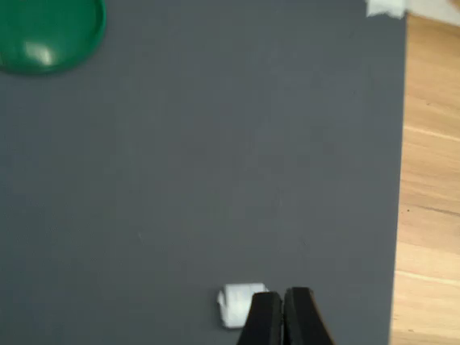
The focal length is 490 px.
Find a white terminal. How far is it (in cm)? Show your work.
Position in the image: (239, 304)
Endpoints: (222, 322), (249, 283)
Size in the image = √((249 - 222)² + (322 - 283)²) = 47 px
Real size ≈ 2.8 cm
Distance from the camera = focal length × real size / size in the image = 490 × 2.8 / 47 = 29.2 cm
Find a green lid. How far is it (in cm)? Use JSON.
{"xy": [49, 33], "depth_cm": 31.4}
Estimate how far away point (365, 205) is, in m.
0.336
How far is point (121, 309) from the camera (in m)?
0.278
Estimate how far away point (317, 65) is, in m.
0.362
